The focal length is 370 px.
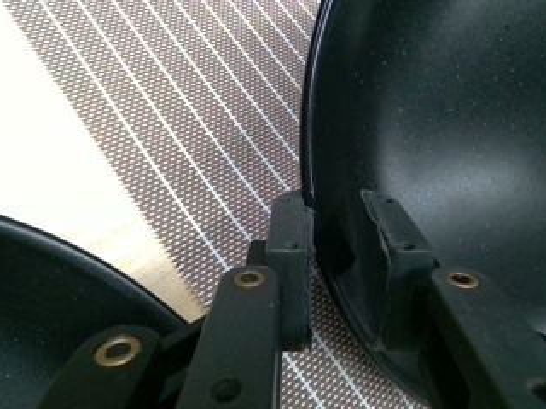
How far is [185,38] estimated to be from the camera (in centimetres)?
16.6

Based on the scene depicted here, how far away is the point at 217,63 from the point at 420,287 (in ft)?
0.435

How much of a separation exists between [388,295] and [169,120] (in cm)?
10.9

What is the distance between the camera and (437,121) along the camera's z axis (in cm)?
13.3

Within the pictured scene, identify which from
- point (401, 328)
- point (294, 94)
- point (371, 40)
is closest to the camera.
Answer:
point (401, 328)

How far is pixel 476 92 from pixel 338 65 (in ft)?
0.210

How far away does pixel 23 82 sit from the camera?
5.43 inches

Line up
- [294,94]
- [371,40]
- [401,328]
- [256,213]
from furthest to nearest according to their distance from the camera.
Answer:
[294,94] → [256,213] → [371,40] → [401,328]

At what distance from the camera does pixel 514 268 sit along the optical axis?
0.141 m

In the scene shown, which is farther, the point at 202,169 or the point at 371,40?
the point at 202,169

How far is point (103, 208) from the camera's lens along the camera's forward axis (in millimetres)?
127

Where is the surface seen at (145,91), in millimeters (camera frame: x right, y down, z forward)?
(-50, -45, 150)

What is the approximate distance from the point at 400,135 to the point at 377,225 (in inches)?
2.31

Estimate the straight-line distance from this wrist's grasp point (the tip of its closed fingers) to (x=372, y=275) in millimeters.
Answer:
29

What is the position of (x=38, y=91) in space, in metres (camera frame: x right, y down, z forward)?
(-0.083, -0.040, 0.138)

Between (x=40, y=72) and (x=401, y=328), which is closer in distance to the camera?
(x=401, y=328)

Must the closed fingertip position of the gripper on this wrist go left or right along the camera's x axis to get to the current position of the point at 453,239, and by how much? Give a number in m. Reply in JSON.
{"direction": "right", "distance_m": 0.051}

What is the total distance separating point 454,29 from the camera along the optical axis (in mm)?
121

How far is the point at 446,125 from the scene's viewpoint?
0.135 meters

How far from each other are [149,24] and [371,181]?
117 millimetres

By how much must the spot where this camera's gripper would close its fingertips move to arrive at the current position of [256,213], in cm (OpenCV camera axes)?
(-2.4, -0.4, 2.8)

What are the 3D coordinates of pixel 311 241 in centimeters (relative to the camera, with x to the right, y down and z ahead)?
(0.9, 0.9, 8.9)

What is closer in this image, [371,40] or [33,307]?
[33,307]

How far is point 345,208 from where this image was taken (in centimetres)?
11.7

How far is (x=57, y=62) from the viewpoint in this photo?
0.145 m

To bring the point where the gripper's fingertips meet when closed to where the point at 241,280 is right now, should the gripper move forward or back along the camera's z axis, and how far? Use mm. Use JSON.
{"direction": "back", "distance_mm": 40}
